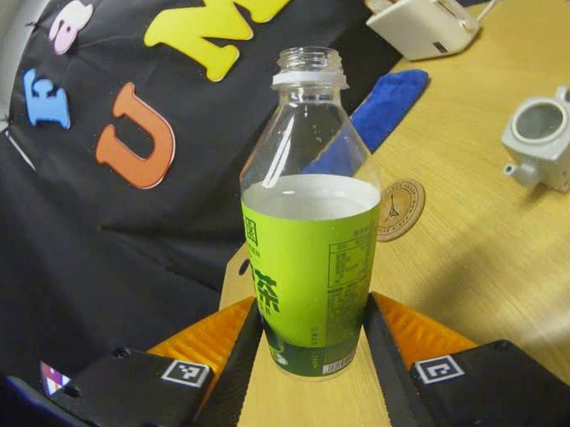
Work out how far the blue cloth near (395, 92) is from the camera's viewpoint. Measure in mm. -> 480 mm
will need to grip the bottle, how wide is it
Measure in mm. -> 51 mm
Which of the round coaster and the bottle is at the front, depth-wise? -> the bottle
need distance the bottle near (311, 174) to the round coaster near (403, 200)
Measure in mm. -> 253 mm
